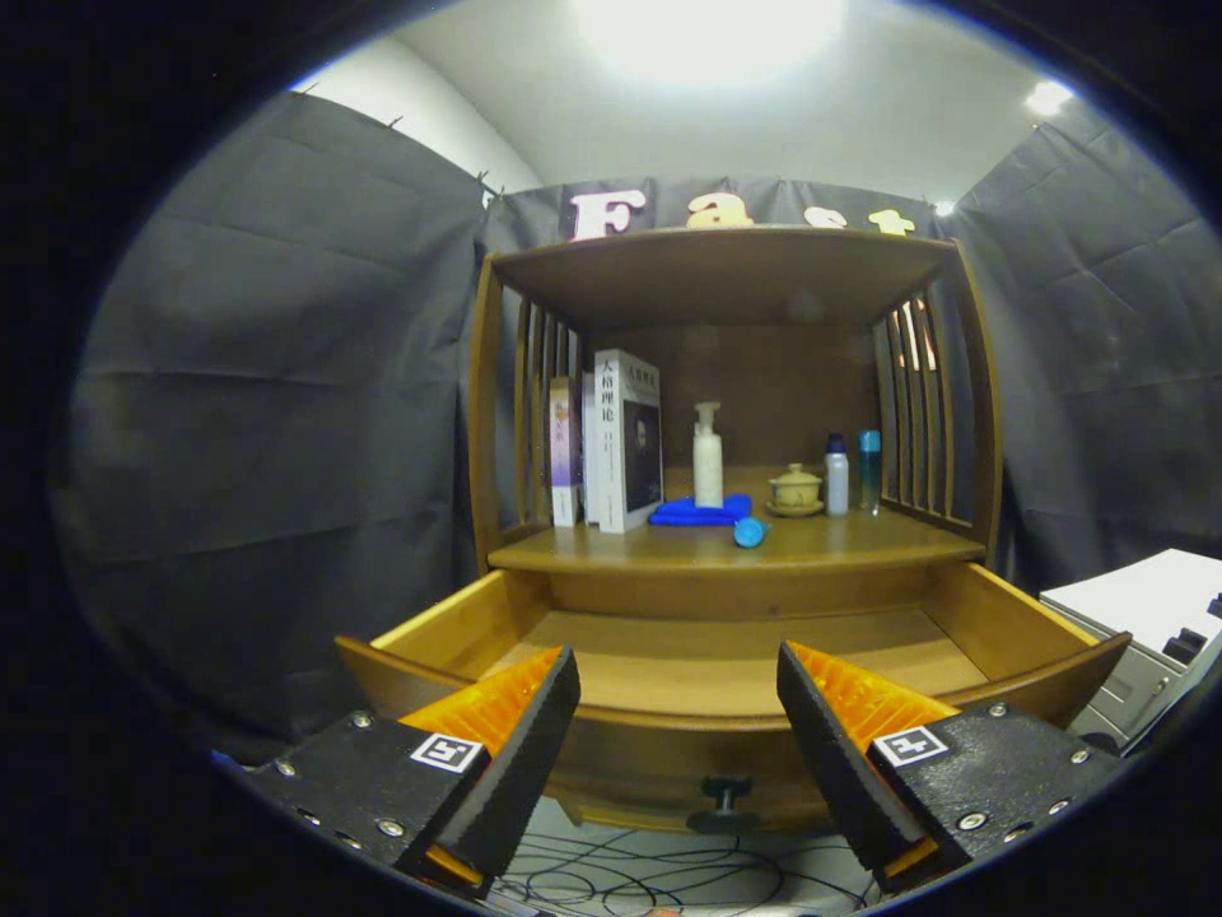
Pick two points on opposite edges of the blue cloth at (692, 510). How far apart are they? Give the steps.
Real span ≈ 13.2 cm
Edge pixels: (656, 510), (750, 510)
Span in the image = 750 − 656 = 94 px
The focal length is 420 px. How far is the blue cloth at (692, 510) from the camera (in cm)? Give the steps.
Distance = focal length × real span / span in the image = 420 × 13.2 / 94 = 59.0 cm
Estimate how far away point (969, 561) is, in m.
0.34
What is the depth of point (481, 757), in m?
0.06
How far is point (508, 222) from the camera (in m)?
1.19
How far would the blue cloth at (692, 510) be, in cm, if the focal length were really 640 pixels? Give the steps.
Distance = focal length × real span / span in the image = 640 × 13.2 / 94 = 89.9 cm
